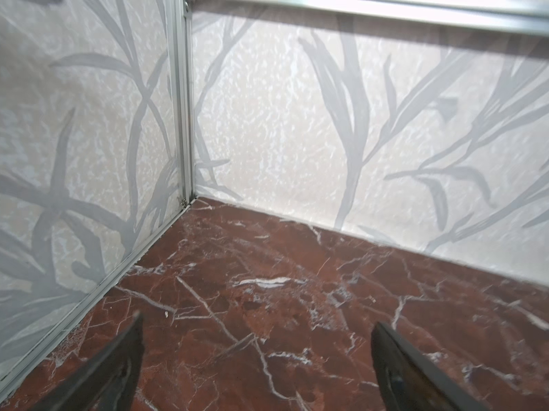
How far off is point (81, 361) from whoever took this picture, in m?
0.251 metres
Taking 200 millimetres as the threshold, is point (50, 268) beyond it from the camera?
Yes
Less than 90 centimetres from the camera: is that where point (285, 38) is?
Yes
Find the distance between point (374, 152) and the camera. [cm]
48.8 centimetres
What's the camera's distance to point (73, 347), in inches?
10.2 inches
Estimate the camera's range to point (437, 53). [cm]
39.8 centimetres
